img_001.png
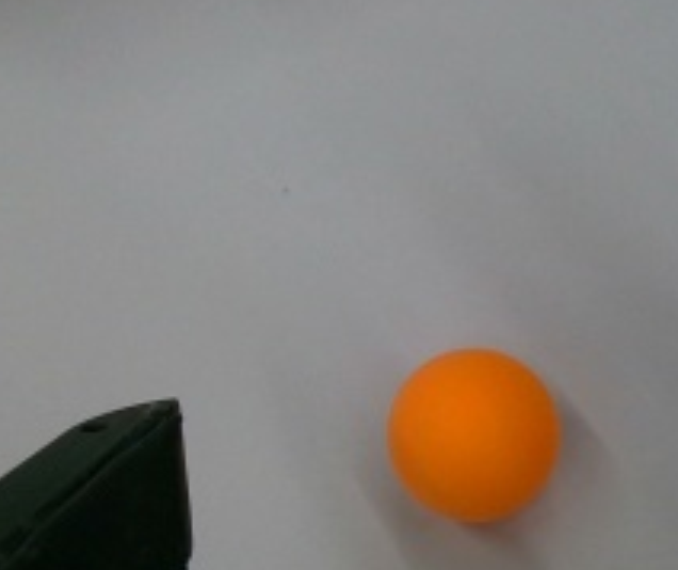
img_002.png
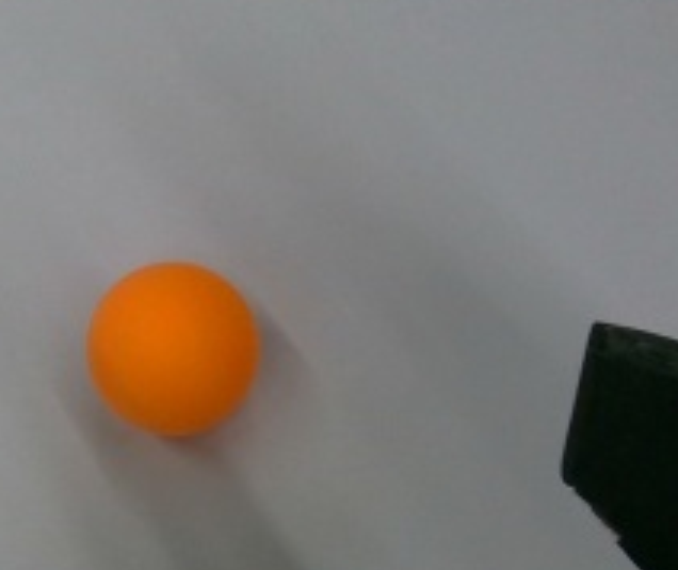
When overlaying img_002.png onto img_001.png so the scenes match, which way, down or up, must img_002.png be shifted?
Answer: Down.
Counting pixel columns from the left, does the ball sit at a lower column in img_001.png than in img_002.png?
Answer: No.
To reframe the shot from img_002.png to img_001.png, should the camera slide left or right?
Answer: Left.
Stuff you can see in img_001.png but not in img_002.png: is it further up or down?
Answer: Up.
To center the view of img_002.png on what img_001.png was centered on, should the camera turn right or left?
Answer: Left.
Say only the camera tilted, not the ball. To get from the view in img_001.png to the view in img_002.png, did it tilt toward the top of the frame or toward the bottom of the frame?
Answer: Toward the bottom of the frame.
